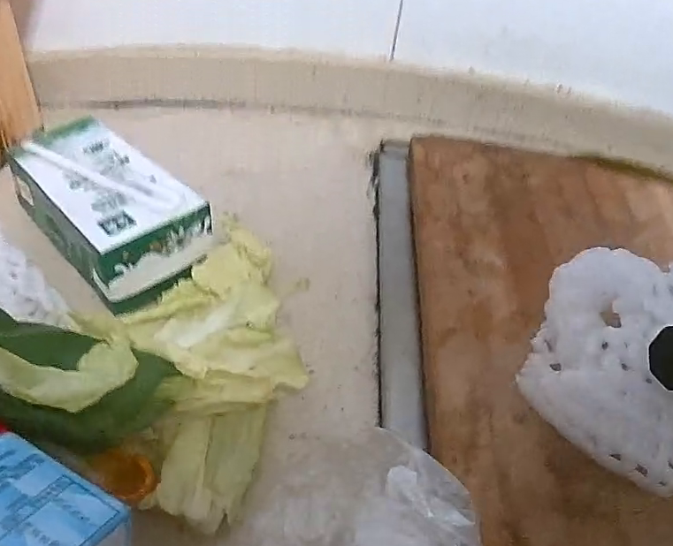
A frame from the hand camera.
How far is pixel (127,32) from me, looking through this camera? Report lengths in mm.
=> about 447 millimetres
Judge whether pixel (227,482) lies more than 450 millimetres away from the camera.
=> no
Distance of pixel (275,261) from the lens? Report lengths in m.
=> about 0.326 metres
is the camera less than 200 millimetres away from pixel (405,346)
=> no
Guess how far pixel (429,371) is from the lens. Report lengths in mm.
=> about 247 millimetres
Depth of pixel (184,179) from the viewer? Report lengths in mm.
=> about 382 millimetres
